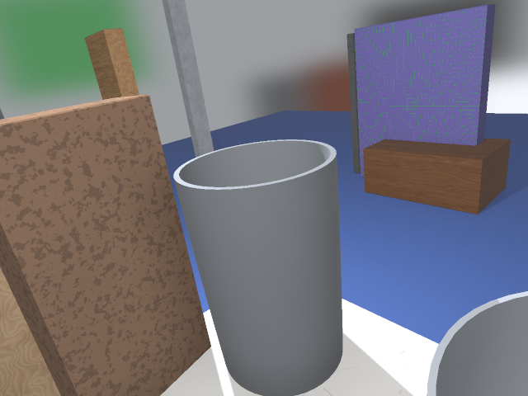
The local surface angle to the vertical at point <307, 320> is 2°.
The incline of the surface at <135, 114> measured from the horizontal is 90°.
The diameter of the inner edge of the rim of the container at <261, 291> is 9.8 cm.
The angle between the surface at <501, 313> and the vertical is 0°.
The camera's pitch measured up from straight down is 69°.
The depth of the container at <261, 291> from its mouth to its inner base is 14.8 cm.
